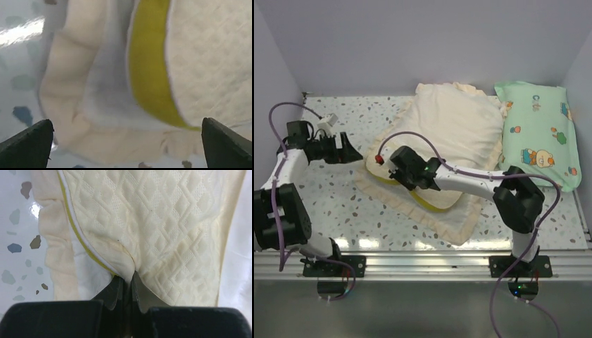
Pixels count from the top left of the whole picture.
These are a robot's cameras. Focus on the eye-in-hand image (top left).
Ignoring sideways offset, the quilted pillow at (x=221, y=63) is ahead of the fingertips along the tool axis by 8 centimetres.
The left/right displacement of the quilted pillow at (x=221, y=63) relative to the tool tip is 7 centimetres to the right.
